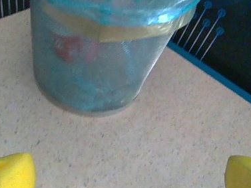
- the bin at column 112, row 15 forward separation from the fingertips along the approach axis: 8.2 inches
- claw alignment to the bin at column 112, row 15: left: 0.7 inches and up: 0.1 inches
